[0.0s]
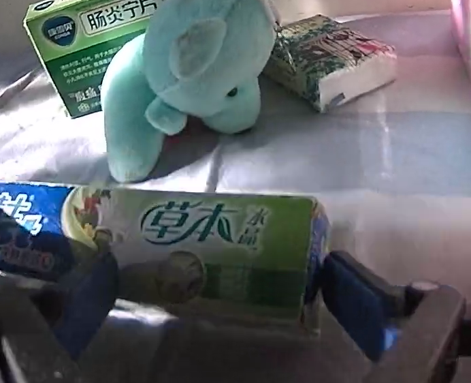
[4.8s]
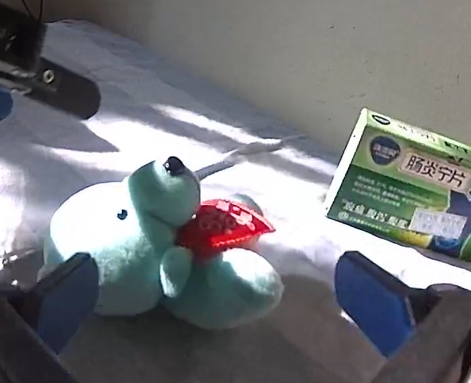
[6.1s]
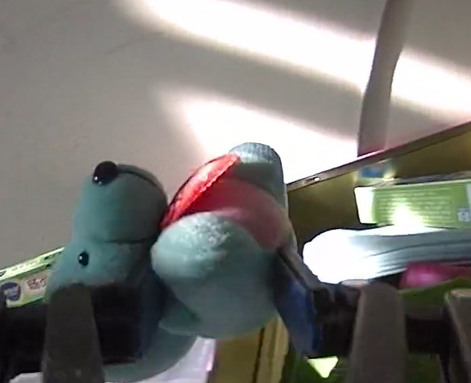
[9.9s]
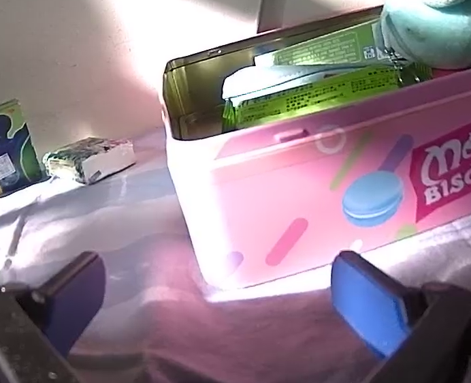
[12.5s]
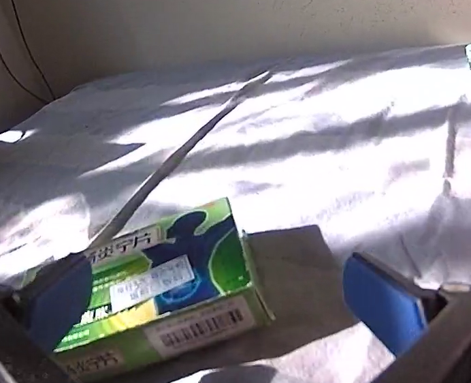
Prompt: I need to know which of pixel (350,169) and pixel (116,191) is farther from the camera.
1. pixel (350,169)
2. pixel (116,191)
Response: 2

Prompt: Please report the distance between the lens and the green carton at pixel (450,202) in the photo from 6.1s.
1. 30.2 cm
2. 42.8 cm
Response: 1

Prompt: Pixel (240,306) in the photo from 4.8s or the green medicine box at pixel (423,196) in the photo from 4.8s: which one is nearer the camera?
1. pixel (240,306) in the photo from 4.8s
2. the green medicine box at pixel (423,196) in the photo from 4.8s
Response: 1

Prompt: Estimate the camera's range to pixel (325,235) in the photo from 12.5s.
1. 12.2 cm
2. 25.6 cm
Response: 2

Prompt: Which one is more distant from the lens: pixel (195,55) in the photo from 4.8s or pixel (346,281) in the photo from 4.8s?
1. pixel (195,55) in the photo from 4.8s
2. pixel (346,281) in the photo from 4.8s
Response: 1

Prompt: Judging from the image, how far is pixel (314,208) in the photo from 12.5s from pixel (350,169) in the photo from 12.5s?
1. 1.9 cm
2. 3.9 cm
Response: 2

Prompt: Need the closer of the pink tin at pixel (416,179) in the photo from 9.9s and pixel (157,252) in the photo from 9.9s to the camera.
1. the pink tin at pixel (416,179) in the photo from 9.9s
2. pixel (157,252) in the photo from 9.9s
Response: 1

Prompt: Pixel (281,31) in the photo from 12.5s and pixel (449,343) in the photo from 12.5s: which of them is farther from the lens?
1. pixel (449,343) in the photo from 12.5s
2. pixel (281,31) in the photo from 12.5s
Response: 2

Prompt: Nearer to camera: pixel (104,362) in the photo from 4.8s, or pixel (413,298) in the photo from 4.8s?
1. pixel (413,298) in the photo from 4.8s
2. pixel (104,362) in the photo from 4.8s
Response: 1

